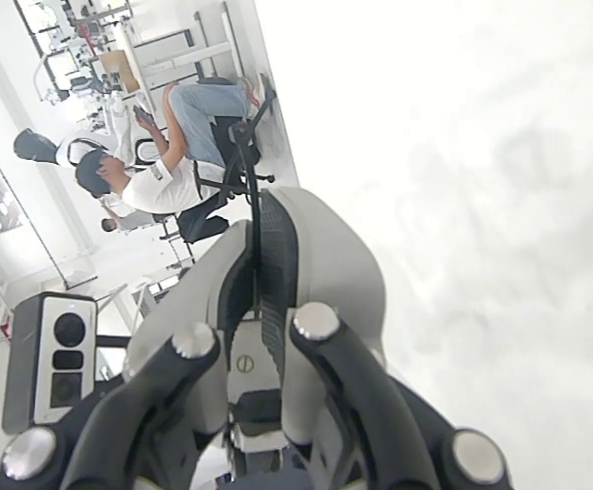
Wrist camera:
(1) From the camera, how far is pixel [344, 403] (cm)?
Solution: 8.1 cm
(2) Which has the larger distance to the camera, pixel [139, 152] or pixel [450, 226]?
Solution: pixel [139, 152]
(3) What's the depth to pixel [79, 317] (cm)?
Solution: 24.2 cm
